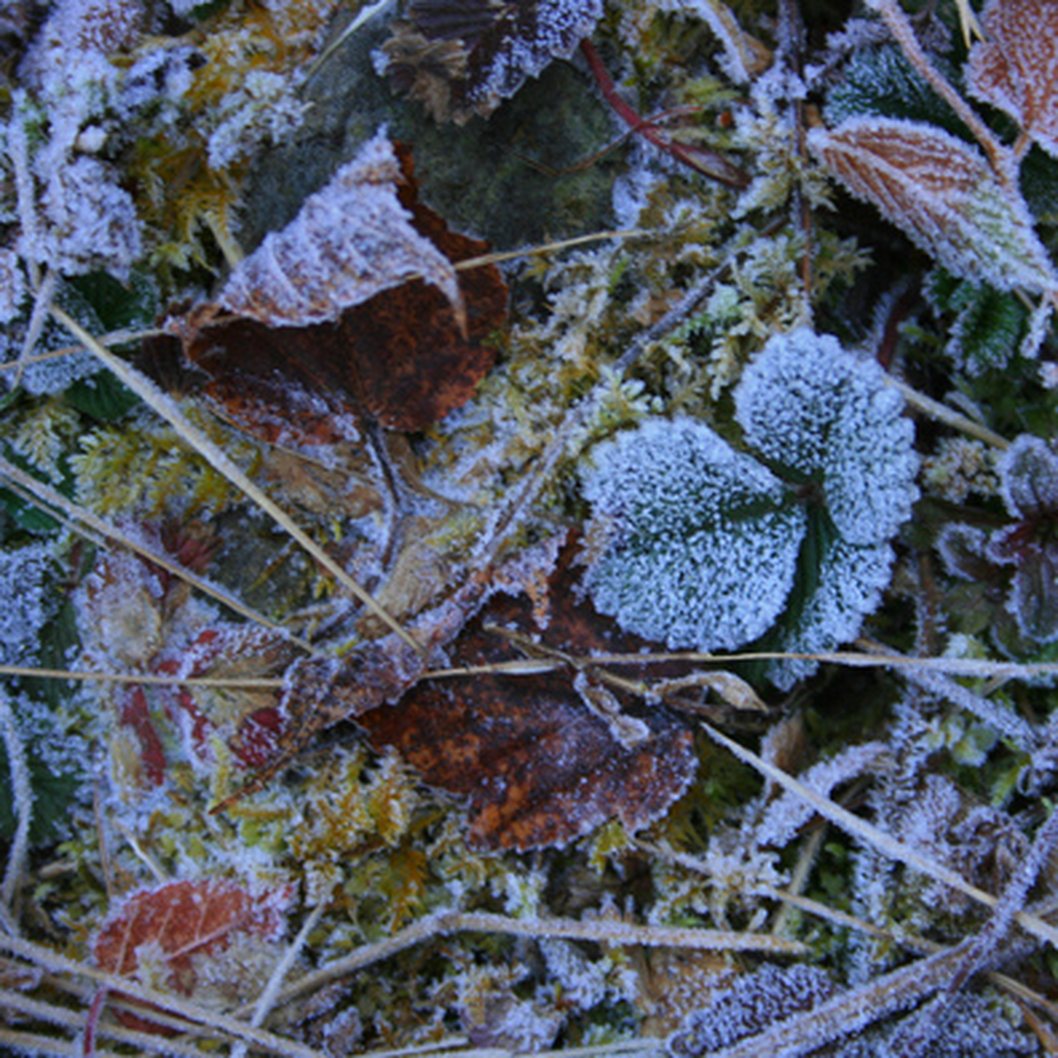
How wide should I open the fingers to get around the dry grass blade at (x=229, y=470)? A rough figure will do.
about 2 mm
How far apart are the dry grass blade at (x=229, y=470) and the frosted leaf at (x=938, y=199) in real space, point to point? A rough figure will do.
about 90 mm
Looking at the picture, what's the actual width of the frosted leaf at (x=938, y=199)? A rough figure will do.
about 13 mm
